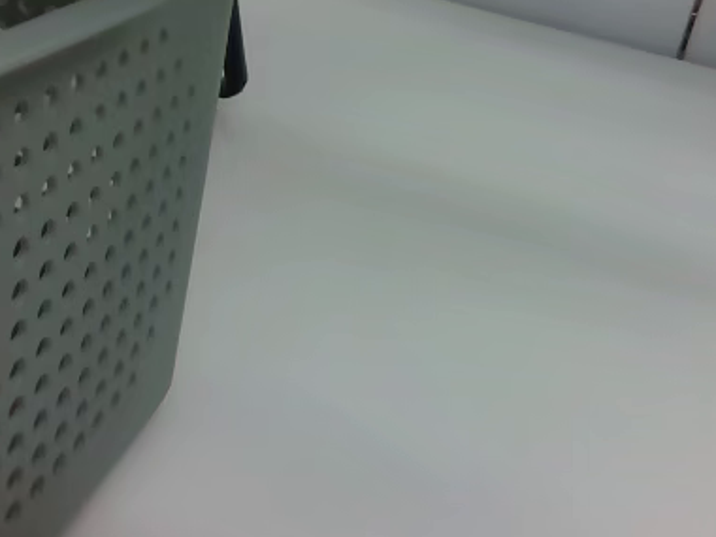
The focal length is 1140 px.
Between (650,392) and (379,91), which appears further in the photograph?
(379,91)

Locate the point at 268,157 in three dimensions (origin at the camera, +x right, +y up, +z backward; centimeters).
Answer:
(-4.3, 5.4, -55.3)

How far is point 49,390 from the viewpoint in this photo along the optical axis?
268 mm

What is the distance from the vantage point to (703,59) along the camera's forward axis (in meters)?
0.813

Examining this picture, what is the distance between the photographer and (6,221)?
0.737 feet

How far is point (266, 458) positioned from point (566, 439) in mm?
105

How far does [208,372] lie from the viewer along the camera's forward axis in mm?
391

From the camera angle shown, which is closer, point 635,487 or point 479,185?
point 635,487

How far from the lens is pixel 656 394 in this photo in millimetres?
427

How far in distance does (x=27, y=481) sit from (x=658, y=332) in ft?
0.921

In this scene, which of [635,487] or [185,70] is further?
[635,487]

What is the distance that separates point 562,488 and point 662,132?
0.350 meters

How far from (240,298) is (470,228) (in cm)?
13.0

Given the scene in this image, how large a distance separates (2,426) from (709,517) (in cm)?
22.8

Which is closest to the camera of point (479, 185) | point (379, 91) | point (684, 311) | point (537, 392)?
point (537, 392)

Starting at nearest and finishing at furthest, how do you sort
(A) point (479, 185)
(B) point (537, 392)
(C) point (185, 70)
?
(C) point (185, 70) < (B) point (537, 392) < (A) point (479, 185)

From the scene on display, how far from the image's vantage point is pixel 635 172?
2.001 feet

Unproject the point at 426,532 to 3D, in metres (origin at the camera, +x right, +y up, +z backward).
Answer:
(0.020, -0.078, -0.342)

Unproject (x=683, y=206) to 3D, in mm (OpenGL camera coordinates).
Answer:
(162, 31, -582)

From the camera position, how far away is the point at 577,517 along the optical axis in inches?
14.17

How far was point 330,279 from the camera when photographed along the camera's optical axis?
0.460m

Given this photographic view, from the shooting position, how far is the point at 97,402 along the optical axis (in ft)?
0.981

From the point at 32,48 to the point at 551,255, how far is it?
34.1 centimetres
